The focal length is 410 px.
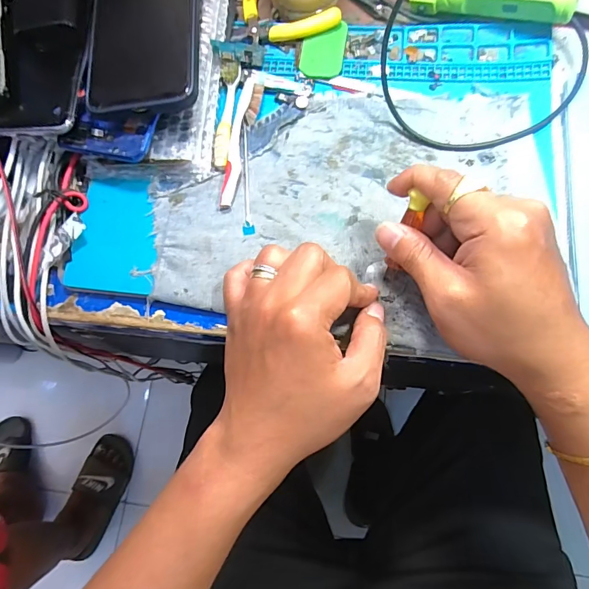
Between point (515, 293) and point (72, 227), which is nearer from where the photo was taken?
point (515, 293)

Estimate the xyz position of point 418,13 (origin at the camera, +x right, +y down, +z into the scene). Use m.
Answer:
(0.103, -0.234, 0.340)

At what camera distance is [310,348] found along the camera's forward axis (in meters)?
0.222

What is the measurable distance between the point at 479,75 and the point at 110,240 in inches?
12.33

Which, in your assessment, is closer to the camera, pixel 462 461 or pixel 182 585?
pixel 182 585

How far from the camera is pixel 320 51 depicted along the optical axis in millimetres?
338

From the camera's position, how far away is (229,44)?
1.076ft

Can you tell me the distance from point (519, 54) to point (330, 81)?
14.9 centimetres

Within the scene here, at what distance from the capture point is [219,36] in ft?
1.093

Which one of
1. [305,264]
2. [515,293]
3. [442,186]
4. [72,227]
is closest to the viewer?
[515,293]

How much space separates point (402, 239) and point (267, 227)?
101 mm

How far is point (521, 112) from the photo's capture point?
0.306 metres

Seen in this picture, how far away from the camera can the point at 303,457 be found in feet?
0.777

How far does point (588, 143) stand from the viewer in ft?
0.970

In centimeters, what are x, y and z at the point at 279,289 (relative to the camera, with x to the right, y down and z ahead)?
(-0.9, -0.3, 24.4)

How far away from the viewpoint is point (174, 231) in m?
0.304

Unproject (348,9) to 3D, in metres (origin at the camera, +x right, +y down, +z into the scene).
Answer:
(0.047, -0.250, 0.358)

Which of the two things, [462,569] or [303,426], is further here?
[462,569]

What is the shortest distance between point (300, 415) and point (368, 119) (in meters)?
0.232

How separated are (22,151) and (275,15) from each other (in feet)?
0.781

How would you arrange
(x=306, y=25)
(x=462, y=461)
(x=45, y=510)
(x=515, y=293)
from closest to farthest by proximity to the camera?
(x=515, y=293), (x=306, y=25), (x=462, y=461), (x=45, y=510)

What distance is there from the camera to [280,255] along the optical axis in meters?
0.265
